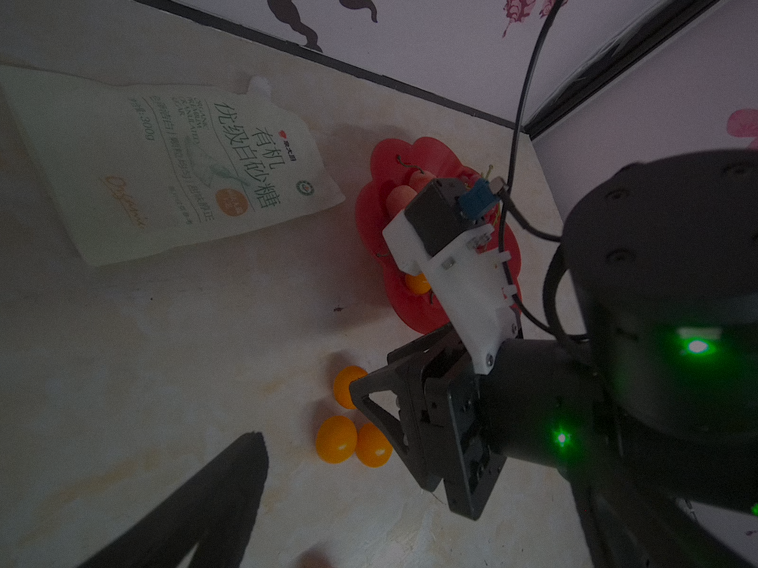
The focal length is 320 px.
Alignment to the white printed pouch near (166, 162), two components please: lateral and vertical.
Move 188 millimeters left and 47 millimeters up to align with the white printed pouch near (166, 162).

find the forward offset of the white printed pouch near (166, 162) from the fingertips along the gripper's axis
195 millimeters more.

